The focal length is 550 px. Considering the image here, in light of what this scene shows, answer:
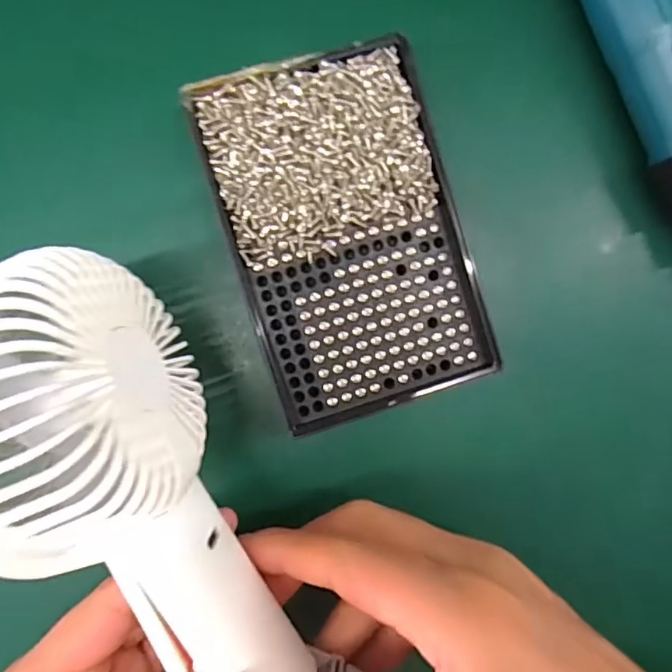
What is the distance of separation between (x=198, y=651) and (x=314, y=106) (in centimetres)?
18.7

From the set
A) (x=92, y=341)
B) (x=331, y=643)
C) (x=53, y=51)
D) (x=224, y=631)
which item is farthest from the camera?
(x=53, y=51)

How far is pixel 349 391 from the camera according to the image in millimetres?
224

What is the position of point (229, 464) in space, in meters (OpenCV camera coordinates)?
(-0.046, 0.055, 0.239)

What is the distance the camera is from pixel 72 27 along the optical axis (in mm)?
320

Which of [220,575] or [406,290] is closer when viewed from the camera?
[220,575]

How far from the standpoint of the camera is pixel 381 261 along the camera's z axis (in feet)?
0.730

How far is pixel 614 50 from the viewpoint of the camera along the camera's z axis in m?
0.223

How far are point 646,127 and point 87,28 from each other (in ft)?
1.006

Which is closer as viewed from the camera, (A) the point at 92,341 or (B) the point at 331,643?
(A) the point at 92,341

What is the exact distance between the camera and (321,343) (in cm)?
22.2

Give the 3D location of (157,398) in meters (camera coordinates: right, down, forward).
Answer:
(-0.052, 0.018, 0.160)

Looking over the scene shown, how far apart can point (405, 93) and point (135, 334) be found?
0.448 feet

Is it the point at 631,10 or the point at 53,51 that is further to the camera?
the point at 53,51

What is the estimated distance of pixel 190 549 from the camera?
16.0 centimetres

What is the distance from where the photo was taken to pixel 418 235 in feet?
0.731

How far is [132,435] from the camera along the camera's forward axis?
0.150 meters

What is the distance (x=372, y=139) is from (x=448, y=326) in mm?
80

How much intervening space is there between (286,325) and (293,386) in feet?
0.081

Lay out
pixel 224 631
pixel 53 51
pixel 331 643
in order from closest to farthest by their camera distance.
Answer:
pixel 224 631 → pixel 331 643 → pixel 53 51

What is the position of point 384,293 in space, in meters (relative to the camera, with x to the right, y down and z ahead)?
(0.020, -0.017, 0.223)

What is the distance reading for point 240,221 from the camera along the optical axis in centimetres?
21.3
